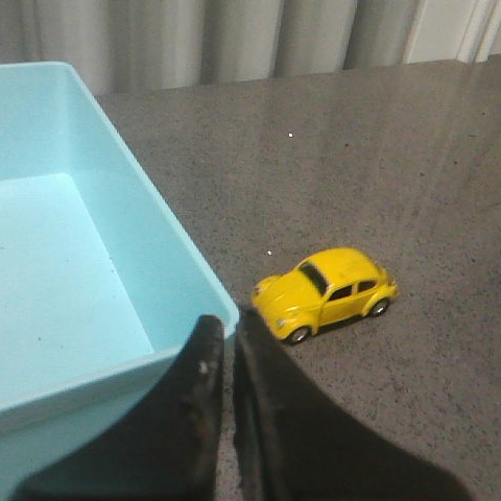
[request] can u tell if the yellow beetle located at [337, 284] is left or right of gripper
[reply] Right.
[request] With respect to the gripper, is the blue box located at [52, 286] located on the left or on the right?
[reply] Left.
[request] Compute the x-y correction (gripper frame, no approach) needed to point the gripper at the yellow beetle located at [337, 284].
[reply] 7.5 cm right, then 7.9 cm down.
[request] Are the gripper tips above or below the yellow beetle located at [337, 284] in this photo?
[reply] Below.
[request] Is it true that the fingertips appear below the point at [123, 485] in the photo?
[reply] No.
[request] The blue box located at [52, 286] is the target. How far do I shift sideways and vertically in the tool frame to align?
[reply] 11.6 cm left, then 8.8 cm down.
